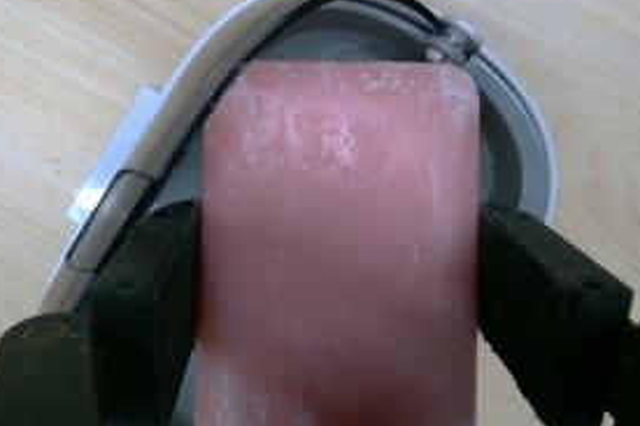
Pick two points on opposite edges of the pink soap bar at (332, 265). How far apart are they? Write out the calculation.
Physical size ≈ 4.5 cm
Edge pixels: (201, 263), (475, 268)
Apparent size = √((475 - 201)² + (268 - 263)²) = 274 px
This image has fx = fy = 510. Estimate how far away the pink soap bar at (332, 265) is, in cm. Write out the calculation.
Depth = focal length · physical size / apparent size = 510 · 4.5 / 274 = 8.4 cm
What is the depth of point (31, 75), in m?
0.149
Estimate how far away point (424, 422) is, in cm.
8.0
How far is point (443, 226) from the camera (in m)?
0.079
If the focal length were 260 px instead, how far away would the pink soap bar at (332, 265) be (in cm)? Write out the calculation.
Depth = focal length · physical size / apparent size = 260 · 4.5 / 274 = 4.3 cm
